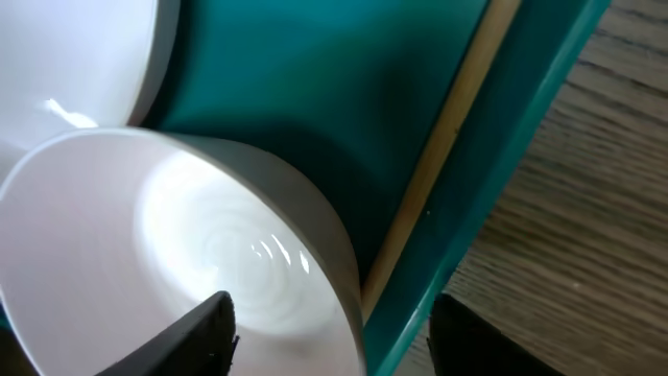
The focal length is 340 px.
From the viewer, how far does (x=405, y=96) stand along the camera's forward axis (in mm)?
106

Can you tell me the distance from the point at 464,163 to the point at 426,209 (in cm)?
2.0

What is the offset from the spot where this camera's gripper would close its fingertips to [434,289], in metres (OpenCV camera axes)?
(0.037, 0.002, 0.026)

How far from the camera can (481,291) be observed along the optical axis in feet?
0.386

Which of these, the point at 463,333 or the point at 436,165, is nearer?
the point at 463,333

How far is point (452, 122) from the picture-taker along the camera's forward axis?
104mm

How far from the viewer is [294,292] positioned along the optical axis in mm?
126

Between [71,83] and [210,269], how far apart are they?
92mm

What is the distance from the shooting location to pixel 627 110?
0.092 metres

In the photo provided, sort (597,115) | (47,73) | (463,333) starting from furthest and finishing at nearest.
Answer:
(47,73) > (597,115) > (463,333)

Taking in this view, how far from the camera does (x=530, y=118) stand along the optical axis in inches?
3.85

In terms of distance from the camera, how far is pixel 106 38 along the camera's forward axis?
0.402ft

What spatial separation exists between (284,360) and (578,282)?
4.27 inches

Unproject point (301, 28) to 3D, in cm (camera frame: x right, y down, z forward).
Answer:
(-1.0, -5.1, 10.9)

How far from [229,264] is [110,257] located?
4.4 cm

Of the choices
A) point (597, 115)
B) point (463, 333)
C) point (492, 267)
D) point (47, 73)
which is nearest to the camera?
point (463, 333)

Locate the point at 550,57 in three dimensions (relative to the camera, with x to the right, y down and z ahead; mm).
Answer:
(60, -35, 92)

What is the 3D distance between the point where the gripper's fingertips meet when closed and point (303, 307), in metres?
0.035

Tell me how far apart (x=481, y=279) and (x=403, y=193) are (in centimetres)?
4.0

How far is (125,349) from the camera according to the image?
129 millimetres

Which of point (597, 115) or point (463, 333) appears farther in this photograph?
point (597, 115)

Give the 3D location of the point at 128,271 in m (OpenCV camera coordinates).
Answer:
(-0.079, 0.033, 0.132)

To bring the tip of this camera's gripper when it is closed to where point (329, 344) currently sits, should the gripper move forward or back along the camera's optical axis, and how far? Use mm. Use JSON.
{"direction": "forward", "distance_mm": 29}

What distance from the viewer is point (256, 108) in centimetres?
12.1

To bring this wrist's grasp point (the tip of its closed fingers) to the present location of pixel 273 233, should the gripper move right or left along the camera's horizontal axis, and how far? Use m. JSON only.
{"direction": "left", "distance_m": 0.020}

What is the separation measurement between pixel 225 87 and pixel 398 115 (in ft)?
0.205

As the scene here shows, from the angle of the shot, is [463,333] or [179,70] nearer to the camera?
[463,333]
